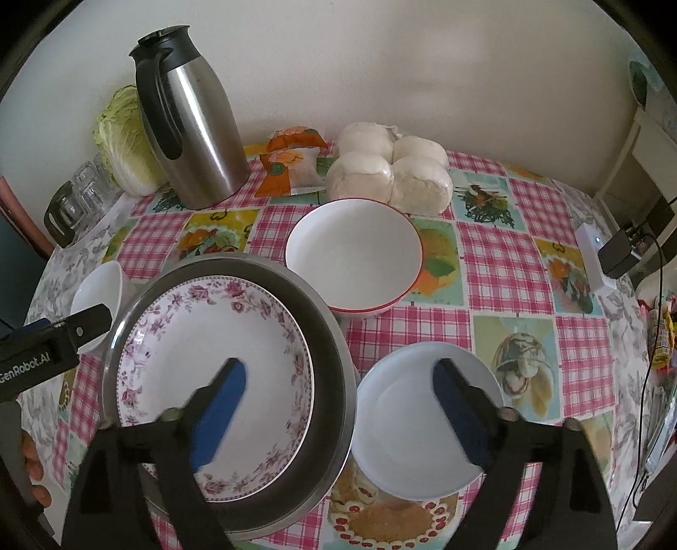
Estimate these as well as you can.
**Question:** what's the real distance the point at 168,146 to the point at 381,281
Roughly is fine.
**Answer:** The point at 168,146 and the point at 381,281 sit about 270 millimeters from each other.

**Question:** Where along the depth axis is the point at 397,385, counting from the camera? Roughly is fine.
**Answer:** In camera coordinates, the point at 397,385 has a depth of 189 millimeters.

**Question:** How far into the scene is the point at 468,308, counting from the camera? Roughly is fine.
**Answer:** From where the picture was taken, the point at 468,308 is about 245 millimeters away.

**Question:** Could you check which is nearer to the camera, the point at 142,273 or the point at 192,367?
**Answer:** Of the point at 142,273 and the point at 192,367, nearest the camera position is the point at 192,367.

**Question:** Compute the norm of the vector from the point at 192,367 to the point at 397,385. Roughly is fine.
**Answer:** The direct distance between the point at 192,367 and the point at 397,385 works out to 178 millimeters.

